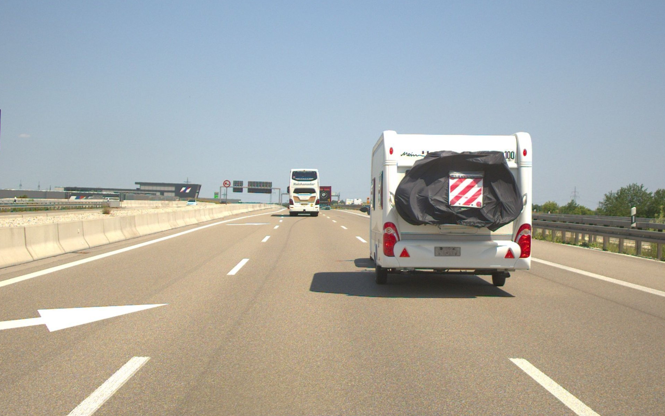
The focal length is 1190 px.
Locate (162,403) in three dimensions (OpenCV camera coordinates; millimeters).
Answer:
(-1224, 1402, 8613)

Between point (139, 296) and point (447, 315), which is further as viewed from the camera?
point (139, 296)

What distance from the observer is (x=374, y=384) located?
9.77 metres

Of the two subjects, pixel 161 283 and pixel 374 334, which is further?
pixel 161 283

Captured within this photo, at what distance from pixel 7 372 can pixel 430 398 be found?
11.9 feet

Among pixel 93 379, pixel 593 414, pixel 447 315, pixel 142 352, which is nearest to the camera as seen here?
pixel 593 414

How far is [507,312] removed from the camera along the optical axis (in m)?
16.0

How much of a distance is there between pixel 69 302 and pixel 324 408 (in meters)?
8.98

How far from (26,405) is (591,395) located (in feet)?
14.0

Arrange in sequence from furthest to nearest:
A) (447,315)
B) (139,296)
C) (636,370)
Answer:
(139,296) > (447,315) > (636,370)

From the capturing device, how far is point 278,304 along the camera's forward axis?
55.2ft

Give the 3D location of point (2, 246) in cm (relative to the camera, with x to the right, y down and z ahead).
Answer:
(-671, 78, 2429)

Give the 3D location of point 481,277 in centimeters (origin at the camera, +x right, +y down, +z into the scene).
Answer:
(249, 114, 1995)

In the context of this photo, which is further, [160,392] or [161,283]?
[161,283]

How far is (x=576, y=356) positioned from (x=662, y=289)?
30.5ft

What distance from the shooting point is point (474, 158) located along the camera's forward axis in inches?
645

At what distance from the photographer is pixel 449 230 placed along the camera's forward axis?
16.9 metres

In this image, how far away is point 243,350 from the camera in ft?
38.8

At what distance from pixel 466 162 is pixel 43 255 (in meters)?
13.7

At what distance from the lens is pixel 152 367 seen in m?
10.6

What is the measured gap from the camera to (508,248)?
16.9 metres

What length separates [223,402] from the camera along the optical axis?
8.91 metres

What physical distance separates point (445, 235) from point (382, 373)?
22.0 feet
